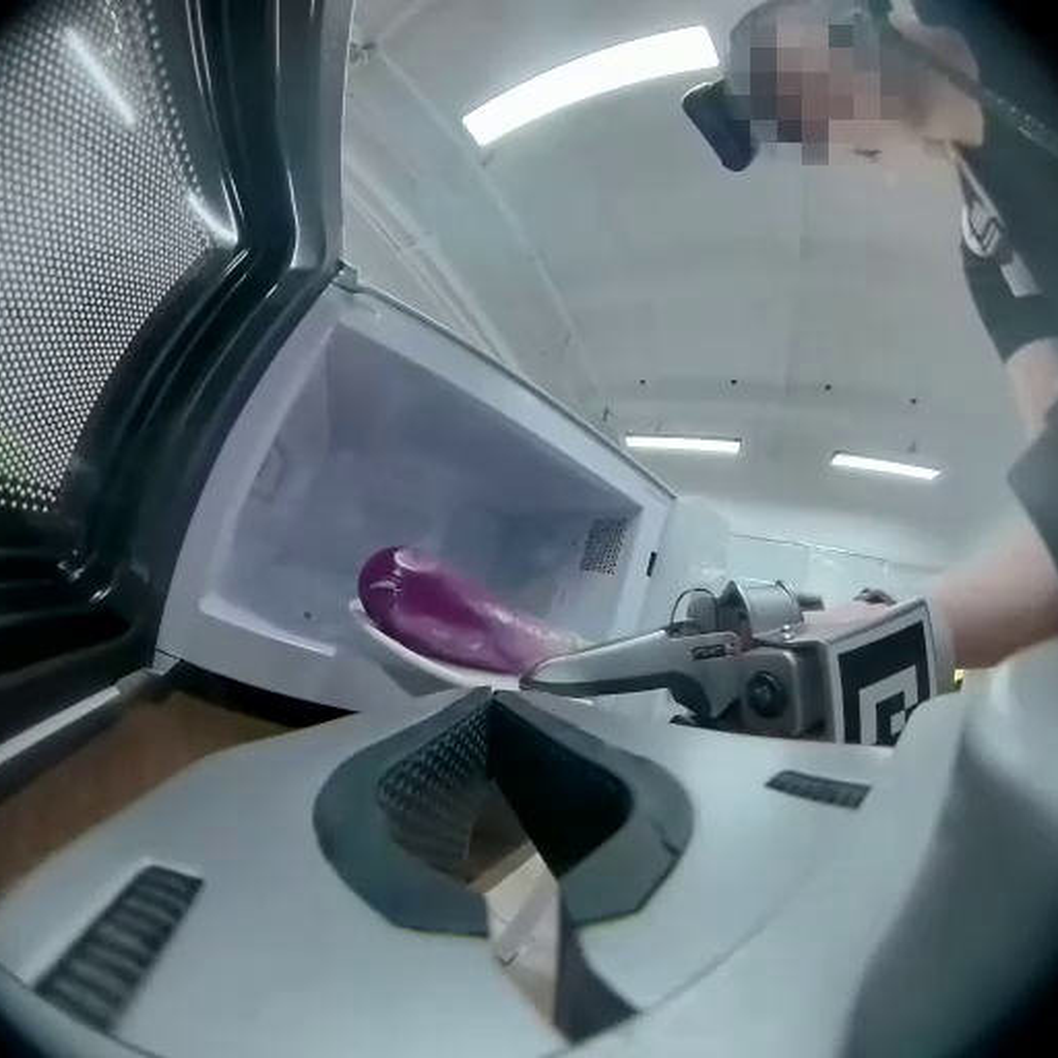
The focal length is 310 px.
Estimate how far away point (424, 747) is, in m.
0.066
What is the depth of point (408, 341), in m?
0.169
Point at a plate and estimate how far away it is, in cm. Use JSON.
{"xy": [383, 637], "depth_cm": 13.2}
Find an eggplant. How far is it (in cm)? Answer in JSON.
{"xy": [445, 612], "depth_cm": 14.7}
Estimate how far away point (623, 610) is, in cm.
25.5
